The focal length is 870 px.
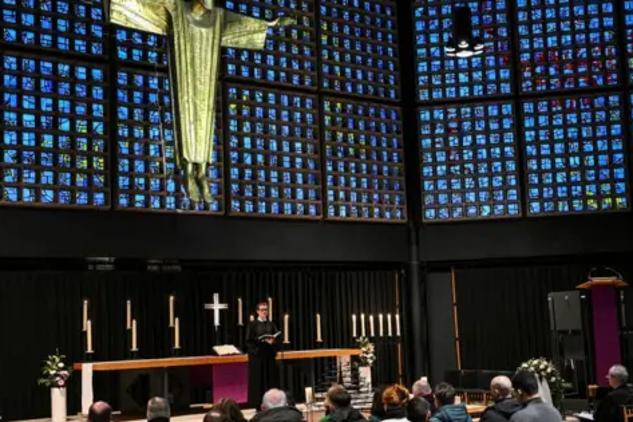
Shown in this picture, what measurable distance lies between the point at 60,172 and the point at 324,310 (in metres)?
5.77

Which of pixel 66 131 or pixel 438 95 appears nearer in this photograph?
pixel 66 131

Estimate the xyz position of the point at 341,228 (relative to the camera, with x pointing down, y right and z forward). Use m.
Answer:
(0.34, 0.49, 16.76)

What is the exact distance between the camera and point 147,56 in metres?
15.0

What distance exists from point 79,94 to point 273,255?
4425 mm

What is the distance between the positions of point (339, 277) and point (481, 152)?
12.7 feet

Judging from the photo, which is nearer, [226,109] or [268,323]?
[268,323]

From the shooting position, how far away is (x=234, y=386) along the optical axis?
521 inches

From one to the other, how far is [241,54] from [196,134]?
2553mm

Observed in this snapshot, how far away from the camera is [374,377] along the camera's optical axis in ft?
55.8

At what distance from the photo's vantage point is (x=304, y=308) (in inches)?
655

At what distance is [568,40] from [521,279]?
16.0 feet

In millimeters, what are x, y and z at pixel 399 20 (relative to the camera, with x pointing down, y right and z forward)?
(-3983, 1740, 18233)

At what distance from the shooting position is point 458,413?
7.84 m

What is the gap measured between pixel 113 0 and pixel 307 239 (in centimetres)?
561

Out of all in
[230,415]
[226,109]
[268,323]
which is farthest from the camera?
[226,109]

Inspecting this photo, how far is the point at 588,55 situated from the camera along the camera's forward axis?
17.4 metres

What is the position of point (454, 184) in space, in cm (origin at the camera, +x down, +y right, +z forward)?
(-55, 281, 1767)

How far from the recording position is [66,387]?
13320 millimetres

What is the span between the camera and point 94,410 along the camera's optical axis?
281 inches

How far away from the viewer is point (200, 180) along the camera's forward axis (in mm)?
14334

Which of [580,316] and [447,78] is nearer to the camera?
[580,316]

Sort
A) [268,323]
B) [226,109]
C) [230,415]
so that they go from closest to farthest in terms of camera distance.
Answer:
1. [230,415]
2. [268,323]
3. [226,109]
